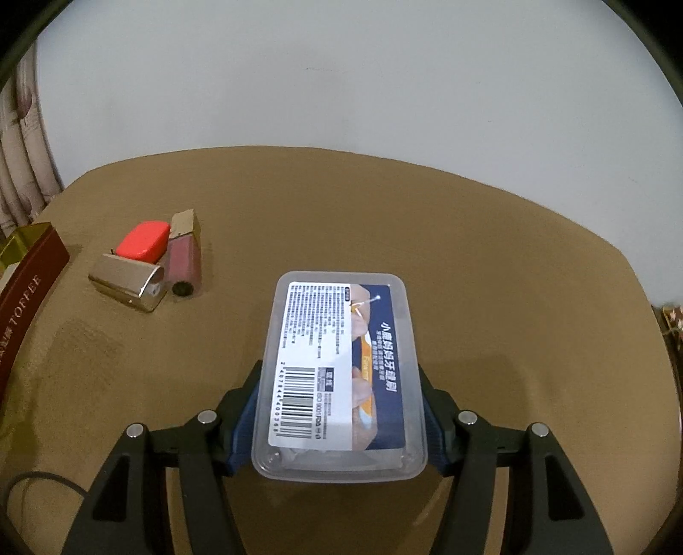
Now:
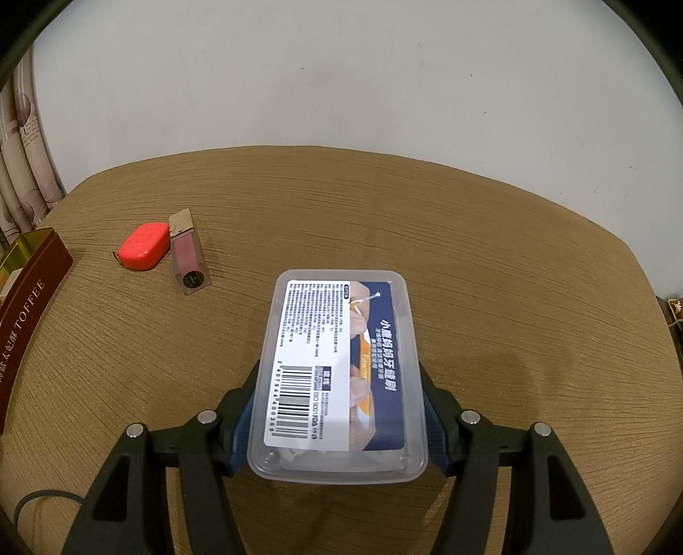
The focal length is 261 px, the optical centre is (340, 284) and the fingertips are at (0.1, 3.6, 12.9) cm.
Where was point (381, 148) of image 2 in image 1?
[379, 152]
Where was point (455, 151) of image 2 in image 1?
[457, 158]
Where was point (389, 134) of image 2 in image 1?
[387, 137]
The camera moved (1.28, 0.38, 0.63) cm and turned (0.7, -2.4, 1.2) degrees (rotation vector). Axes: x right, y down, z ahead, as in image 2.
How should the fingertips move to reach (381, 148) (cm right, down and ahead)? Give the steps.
Match in image 1: (379, 152)
Lens distortion: too large to triangulate
Depth ~ 27.7 cm
Right of the camera ~ 4.8 cm
Down from the camera ~ -16.1 cm
Offset = (right, down, depth) - fingertips = (4.8, -16.1, 27.7) - (0.1, 3.6, 12.9) = (4.7, -19.7, 14.8) cm
Between the fingers? no
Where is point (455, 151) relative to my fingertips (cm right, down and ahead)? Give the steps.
Match in image 1: (457, 158)
Lens distortion: too large to triangulate
Depth ~ 25.3 cm
Right of the camera ~ 13.3 cm
Down from the camera ~ -15.5 cm
Offset = (right, down, depth) - fingertips = (13.3, -15.5, 25.3) - (0.1, 3.6, 12.9) = (13.2, -19.1, 12.4) cm
Between the fingers? no
